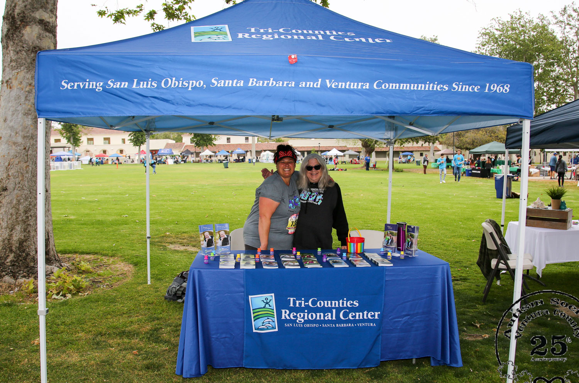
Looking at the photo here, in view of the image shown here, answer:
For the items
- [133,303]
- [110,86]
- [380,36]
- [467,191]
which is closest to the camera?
[110,86]

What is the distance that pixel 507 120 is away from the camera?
11.4ft

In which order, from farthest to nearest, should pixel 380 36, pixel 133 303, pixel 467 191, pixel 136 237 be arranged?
pixel 467 191, pixel 136 237, pixel 133 303, pixel 380 36

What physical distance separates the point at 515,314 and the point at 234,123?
361 centimetres

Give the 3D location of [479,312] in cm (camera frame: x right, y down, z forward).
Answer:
(218, 139, 431)

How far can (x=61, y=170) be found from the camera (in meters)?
38.7

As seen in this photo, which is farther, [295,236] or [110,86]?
[295,236]

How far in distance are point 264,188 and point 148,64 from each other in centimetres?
138

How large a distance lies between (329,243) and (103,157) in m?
78.9

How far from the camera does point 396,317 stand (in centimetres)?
303

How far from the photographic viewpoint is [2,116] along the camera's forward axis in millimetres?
4637

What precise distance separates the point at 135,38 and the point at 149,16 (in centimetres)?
621

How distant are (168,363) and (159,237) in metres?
5.44

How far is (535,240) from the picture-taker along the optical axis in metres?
4.94

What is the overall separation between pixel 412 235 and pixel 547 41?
3929 cm

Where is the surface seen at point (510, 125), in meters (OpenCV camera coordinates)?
(3.19, -0.95, 5.42)

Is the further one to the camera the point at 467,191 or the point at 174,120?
the point at 467,191

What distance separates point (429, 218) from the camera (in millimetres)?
10680

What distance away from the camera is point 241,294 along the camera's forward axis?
9.52 feet

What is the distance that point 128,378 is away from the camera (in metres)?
2.97

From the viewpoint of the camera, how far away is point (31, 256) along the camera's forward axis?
489cm

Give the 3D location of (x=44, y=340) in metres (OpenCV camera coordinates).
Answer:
(-1.79, 1.09, 2.75)

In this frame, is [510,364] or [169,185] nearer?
[510,364]
